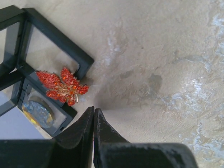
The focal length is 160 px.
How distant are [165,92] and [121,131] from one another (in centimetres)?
6.7

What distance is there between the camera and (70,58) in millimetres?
132

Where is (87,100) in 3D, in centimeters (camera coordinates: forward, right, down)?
(15.6, -2.6, 1.6)

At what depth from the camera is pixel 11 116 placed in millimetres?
233

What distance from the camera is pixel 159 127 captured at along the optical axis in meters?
0.138

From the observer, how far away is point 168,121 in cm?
13.1

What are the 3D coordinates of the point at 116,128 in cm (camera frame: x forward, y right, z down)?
(16.1, 0.4, 4.6)

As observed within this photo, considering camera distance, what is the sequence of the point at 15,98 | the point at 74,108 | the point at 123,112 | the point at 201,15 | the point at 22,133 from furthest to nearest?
the point at 22,133
the point at 15,98
the point at 74,108
the point at 123,112
the point at 201,15

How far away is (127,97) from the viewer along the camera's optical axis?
0.442 ft

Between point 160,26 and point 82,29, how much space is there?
0.185 feet

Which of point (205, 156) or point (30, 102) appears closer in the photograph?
point (205, 156)

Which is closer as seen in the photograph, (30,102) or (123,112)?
(123,112)

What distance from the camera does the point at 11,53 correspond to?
143 mm

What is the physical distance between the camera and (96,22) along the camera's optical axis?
110 mm

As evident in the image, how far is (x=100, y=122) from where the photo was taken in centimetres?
10.2

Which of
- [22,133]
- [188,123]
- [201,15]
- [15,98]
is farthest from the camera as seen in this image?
[22,133]

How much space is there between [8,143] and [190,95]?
0.112 meters

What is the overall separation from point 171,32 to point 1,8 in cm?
15.0

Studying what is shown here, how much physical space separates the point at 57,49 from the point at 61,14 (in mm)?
30

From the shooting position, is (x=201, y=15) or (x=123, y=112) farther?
(x=123, y=112)

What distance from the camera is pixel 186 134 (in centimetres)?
13.1

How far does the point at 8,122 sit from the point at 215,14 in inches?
10.82

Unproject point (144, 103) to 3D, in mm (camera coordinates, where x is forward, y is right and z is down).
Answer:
(130, 27, 16)
